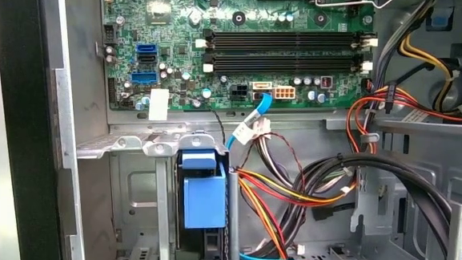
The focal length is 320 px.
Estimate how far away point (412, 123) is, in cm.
23.5
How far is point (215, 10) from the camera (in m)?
0.281
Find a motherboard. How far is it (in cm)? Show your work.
Location: (220, 30)
Edges: (103, 33), (372, 29)
Apparent size = √((372 − 103)² + (33 − 29)²) = 269 px
Physical size ≈ 24.2 cm
Depth = focal length × physical size ÷ apparent size = 320 × 24.2 ÷ 269 = 28.8 cm
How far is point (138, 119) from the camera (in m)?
0.300
